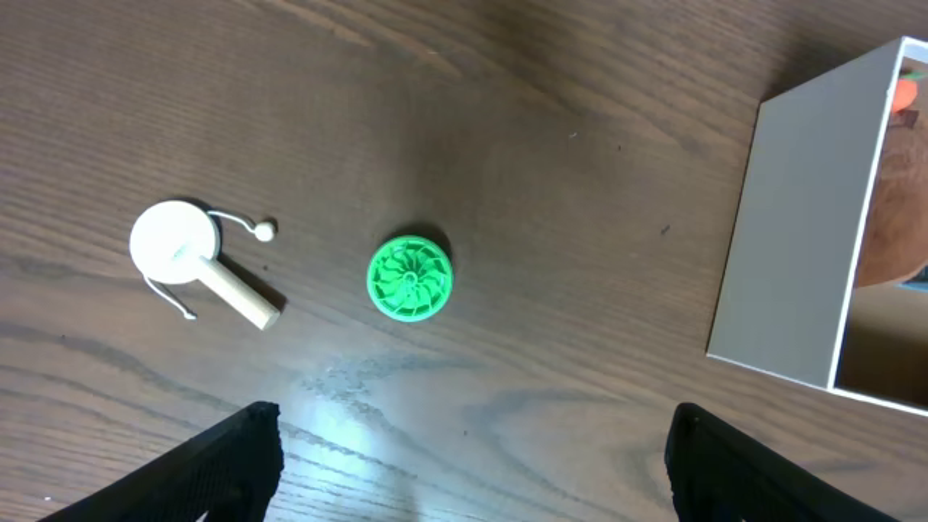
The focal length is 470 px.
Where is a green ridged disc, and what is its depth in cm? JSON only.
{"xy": [409, 279], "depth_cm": 28.5}
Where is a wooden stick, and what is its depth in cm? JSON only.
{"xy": [183, 248], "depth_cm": 28.6}
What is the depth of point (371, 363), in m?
0.307
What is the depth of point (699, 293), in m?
0.332
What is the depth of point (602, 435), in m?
0.323
